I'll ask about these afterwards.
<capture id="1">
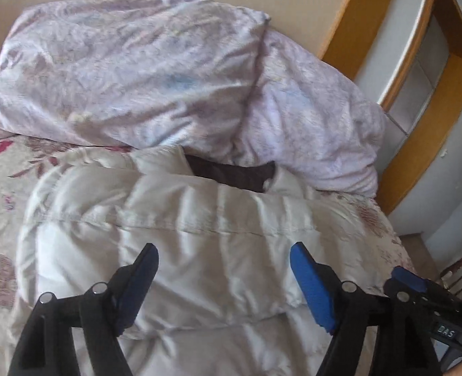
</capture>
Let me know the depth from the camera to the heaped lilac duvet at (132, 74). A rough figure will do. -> Approx. 0.30m
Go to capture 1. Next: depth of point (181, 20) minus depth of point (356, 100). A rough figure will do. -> Approx. -0.19m
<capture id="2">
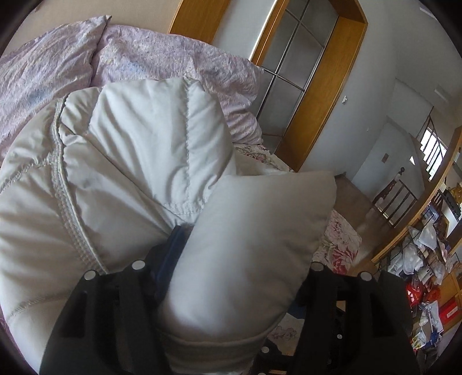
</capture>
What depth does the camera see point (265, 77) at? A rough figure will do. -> Approx. 1.04m
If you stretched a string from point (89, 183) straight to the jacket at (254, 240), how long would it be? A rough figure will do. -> Approx. 0.11m
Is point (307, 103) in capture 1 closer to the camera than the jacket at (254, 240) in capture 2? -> No
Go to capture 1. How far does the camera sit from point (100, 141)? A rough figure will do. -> Approx. 0.32m
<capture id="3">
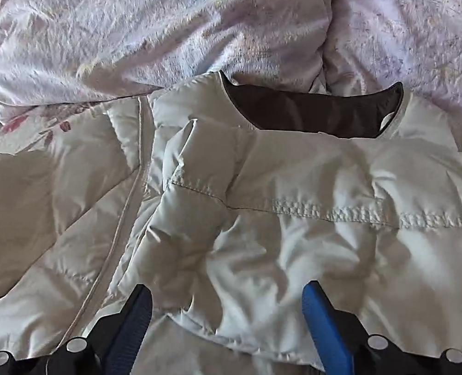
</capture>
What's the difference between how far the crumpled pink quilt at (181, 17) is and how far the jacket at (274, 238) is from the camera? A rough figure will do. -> Approx. 0.13m
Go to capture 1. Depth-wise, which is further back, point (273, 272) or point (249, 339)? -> Point (273, 272)
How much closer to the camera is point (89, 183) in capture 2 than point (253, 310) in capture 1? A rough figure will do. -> 0.09m
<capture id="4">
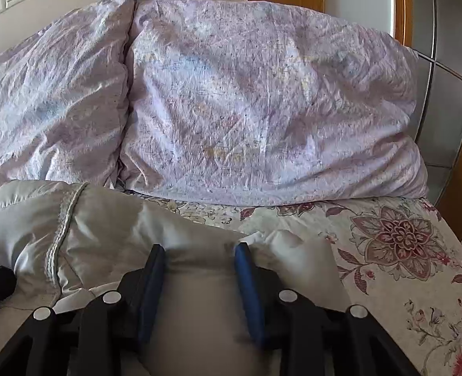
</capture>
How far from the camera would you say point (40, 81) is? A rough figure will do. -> Approx. 0.29m
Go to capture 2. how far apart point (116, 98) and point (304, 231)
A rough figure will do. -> Approx. 0.16m
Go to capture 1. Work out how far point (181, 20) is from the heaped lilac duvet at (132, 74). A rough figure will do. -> Approx. 0.14m
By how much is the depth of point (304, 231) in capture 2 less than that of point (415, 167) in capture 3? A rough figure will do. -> 0.09m
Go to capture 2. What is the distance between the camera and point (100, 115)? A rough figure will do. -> Approx. 0.11m
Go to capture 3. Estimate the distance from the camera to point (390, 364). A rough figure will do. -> Approx. 0.06m
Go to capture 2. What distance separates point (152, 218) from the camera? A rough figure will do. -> Approx. 0.10m
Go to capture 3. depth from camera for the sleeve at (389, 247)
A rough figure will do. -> Approx. 0.14m
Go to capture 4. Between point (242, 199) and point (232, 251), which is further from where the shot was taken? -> Point (242, 199)
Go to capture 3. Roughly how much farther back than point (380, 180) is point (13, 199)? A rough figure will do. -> Approx. 0.05m
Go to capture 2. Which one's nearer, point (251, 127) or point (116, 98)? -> Point (116, 98)
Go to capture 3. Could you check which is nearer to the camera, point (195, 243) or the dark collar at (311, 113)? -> Point (195, 243)
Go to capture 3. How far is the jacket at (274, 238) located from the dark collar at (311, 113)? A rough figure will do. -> Approx. 0.16m
